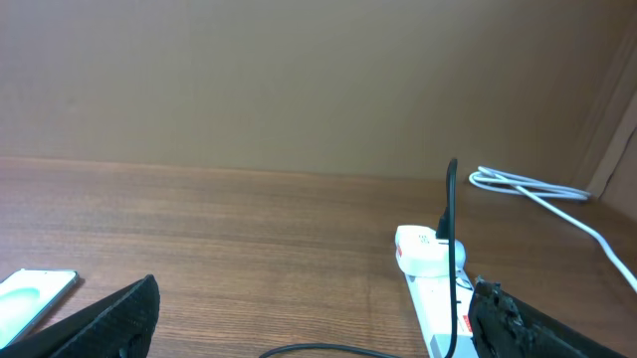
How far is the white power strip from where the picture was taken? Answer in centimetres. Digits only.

34.1

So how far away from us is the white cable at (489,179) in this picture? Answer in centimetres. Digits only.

63.1

